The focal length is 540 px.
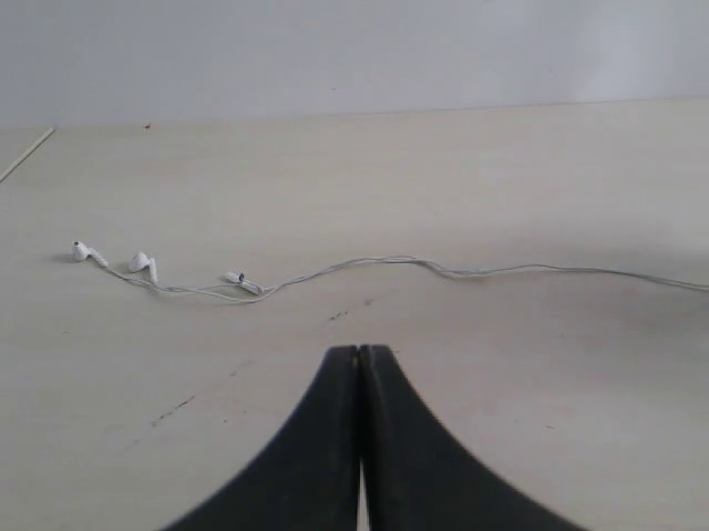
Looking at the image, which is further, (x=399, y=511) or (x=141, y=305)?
(x=141, y=305)

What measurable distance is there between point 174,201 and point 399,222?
22.4 cm

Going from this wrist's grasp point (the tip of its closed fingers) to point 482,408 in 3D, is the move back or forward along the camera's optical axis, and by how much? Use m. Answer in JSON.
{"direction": "forward", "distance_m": 0.201}

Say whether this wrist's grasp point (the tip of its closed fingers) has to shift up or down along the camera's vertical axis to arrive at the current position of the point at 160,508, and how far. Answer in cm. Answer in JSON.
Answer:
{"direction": "down", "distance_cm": 10.6}

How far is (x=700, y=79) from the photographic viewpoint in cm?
65.6

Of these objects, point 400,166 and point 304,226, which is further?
point 400,166

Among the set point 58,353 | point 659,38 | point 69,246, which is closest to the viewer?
point 58,353

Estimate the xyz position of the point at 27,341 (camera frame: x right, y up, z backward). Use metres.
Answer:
(-0.231, -0.071, -0.390)

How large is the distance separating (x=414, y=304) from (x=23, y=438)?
25.9 cm

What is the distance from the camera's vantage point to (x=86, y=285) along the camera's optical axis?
43.7 cm

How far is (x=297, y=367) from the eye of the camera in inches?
13.95

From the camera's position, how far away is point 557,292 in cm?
39.8

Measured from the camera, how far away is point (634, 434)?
301 millimetres

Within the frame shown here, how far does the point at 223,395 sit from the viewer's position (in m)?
0.34

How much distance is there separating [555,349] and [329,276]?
172 mm

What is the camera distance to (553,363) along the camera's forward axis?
0.34 meters

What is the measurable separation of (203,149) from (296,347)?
0.34 meters

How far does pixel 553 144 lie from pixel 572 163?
4.5 centimetres

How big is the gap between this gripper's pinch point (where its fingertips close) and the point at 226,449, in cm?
22.0

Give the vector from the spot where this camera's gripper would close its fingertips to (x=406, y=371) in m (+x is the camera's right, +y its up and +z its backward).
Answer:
(0.032, -0.051, -0.226)

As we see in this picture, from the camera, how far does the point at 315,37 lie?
625mm

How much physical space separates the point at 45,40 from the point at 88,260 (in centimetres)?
32.2

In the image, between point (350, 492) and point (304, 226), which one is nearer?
point (350, 492)

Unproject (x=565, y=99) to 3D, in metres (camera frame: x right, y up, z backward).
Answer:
(0.260, 0.174, -0.672)

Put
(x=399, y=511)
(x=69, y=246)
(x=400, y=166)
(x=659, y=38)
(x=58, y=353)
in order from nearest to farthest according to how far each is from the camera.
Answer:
(x=399, y=511), (x=58, y=353), (x=69, y=246), (x=400, y=166), (x=659, y=38)

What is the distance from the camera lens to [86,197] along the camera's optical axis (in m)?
0.55

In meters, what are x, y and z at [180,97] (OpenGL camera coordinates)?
(-0.211, 0.176, -0.671)
